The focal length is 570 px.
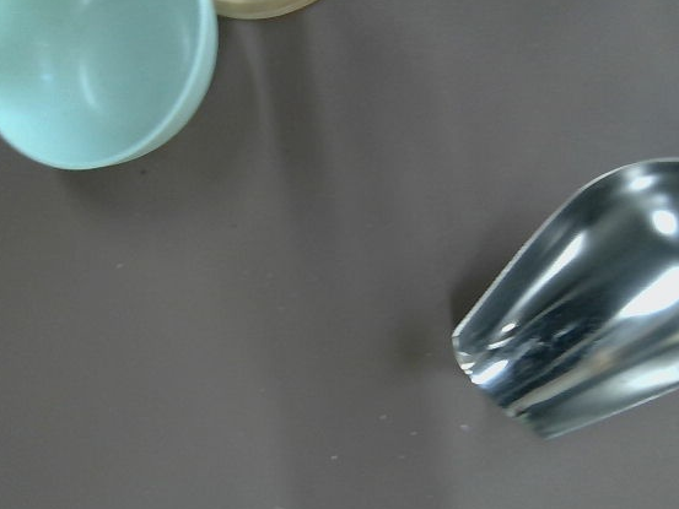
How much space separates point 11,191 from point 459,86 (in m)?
0.28

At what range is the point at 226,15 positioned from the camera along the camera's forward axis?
313 mm

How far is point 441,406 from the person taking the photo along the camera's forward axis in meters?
0.31

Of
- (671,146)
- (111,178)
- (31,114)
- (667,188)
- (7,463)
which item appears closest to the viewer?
(667,188)

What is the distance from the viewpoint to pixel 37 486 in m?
0.37

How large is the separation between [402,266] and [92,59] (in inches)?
8.27

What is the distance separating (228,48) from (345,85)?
70mm

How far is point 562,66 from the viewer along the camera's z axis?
0.929 ft

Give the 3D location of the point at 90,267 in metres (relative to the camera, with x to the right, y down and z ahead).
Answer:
(-0.154, 0.008, 0.348)

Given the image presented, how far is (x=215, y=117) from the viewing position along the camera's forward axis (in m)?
0.32

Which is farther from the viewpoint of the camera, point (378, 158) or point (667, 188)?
point (378, 158)

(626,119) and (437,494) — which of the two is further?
(437,494)

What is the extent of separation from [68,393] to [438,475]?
235 mm

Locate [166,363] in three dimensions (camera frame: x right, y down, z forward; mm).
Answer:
(-105, 66, 341)

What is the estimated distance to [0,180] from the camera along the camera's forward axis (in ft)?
1.17

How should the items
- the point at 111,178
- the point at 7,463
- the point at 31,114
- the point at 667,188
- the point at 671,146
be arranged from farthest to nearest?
the point at 7,463, the point at 111,178, the point at 31,114, the point at 671,146, the point at 667,188

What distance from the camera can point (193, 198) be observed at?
33.0 cm

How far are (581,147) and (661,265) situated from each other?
69 millimetres

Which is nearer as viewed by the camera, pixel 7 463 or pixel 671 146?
pixel 671 146

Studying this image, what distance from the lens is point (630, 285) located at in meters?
0.26

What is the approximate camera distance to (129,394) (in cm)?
34.8

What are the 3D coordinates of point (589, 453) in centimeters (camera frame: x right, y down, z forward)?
(12.9, 10.3, 29.4)

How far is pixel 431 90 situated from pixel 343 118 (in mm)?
48
